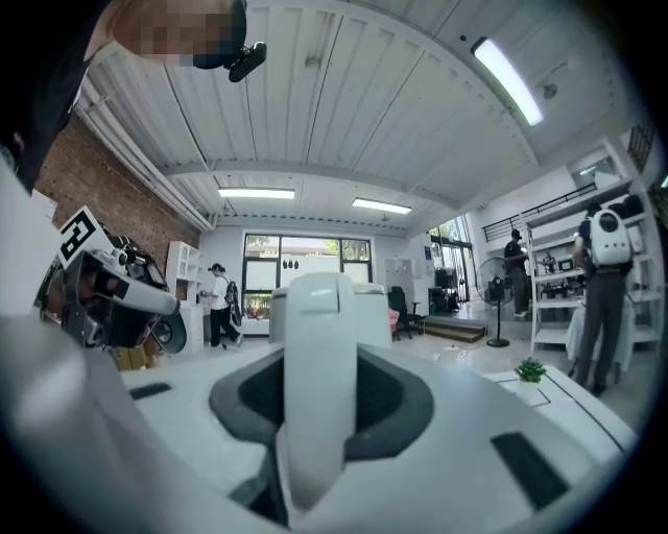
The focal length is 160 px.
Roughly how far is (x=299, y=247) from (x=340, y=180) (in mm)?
2346

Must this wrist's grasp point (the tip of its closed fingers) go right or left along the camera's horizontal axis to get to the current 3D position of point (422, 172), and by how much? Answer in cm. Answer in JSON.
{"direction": "right", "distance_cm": 157.6}

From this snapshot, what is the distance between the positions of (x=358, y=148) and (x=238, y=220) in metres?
3.149

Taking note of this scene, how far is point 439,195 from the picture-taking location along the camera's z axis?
266.1 cm

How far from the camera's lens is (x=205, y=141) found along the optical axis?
1.391 m

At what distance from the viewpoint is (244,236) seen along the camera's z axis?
147.93 inches

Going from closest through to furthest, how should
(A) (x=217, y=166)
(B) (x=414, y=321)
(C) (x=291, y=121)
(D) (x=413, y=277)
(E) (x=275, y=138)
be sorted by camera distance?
1. (C) (x=291, y=121)
2. (E) (x=275, y=138)
3. (A) (x=217, y=166)
4. (B) (x=414, y=321)
5. (D) (x=413, y=277)

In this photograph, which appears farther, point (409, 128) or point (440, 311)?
point (440, 311)

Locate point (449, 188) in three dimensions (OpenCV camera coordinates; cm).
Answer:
(237.4, -151.7, 239.5)

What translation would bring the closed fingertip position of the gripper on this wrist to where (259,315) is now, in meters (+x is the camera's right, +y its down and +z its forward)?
(-1.699, 1.197, 3.680)

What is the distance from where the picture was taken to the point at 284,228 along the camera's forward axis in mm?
3974

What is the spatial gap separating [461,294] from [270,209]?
6280 millimetres

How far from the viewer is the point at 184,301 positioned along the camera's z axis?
253.4cm

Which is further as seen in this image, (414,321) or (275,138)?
(414,321)

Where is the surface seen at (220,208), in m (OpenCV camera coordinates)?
(-2.363, -1.327, 3.052)

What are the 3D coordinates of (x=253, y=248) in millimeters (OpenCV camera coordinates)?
(-1913, -479, 3924)

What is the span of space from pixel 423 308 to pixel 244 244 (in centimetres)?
503.6

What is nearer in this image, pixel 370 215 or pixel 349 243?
pixel 370 215

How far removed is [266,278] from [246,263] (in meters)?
0.662

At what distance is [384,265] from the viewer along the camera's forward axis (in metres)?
3.803

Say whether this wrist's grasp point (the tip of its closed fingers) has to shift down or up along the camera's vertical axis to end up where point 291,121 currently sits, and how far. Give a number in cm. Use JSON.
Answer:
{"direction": "up", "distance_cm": 169.2}

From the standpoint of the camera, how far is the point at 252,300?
3.793 metres

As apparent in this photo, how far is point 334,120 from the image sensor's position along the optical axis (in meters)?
1.389

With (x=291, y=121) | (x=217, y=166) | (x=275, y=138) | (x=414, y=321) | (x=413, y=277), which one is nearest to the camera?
(x=291, y=121)

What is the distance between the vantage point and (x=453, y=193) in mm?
2522

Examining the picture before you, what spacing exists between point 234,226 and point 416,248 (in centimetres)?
532.0

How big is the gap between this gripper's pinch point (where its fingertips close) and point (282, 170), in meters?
2.419
